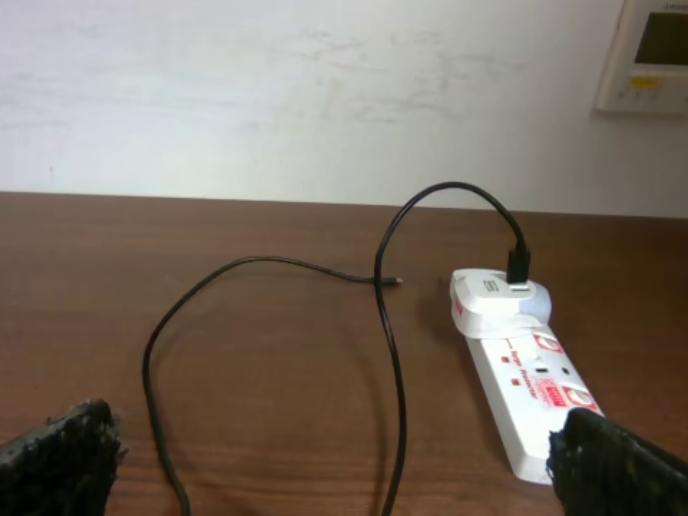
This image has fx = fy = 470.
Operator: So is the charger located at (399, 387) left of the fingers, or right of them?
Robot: Right, judging by the image.
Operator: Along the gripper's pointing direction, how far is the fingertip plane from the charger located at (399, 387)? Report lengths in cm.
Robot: 19.9 centimeters forward.
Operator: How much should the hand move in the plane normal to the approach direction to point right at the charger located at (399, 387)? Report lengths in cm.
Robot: It's 4.1 centimeters right and 15.8 centimeters down.
